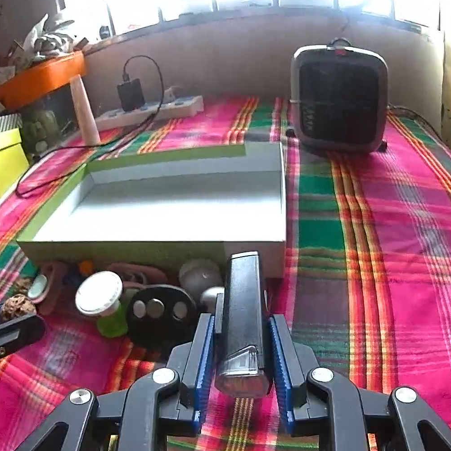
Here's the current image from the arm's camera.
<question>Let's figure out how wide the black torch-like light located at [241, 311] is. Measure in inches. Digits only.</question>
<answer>0.7</answer>
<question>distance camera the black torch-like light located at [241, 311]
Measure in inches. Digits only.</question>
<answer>4.4</answer>
